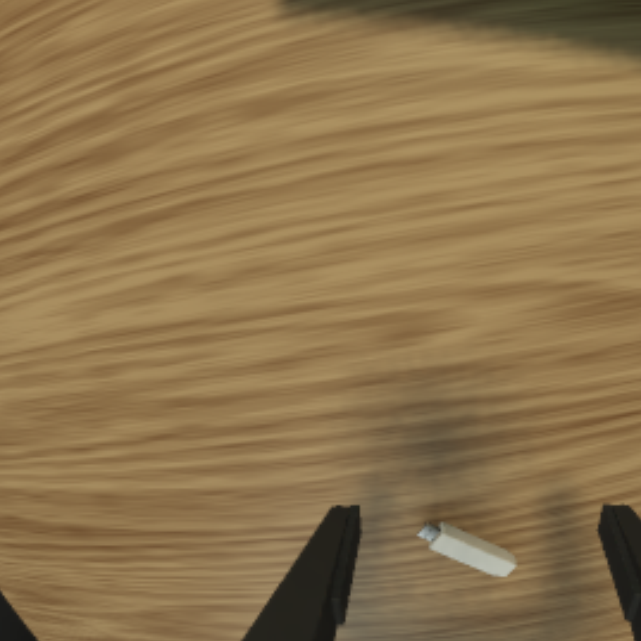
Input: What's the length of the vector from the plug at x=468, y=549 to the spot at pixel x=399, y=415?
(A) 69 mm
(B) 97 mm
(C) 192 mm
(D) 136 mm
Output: (A) 69 mm
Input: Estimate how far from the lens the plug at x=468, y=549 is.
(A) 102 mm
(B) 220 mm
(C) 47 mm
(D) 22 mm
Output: (B) 220 mm
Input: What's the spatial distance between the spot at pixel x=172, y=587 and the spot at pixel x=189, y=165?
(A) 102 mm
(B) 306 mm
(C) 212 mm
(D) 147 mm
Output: (C) 212 mm
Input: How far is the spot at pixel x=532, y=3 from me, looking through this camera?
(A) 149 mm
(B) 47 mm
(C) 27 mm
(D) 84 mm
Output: (A) 149 mm
